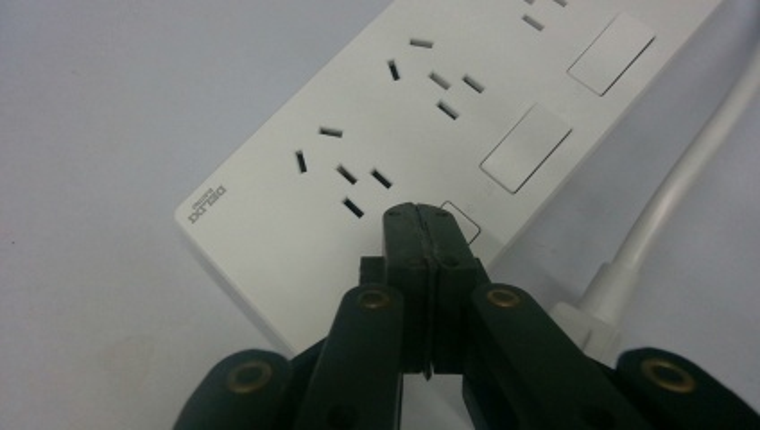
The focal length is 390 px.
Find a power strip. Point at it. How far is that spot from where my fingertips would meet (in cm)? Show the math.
Where the fingertips would meet: at (409, 244), depth ≈ 11.2 cm
Power strip: at (454, 111), depth ≈ 12.5 cm
Ahead = object depth - fingertip depth = 12.5 - 11.2 = 1.3 cm
Right of the fingertips ≈ 1.5 cm
Down from the fingertips ≈ -4.2 cm
Distance = √(ahead² + right² + down²) = √(1.3² + 1.5² + (-4.2)²) = 4.6 cm
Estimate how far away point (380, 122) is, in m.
0.126
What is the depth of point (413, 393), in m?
0.128
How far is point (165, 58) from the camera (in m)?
0.170
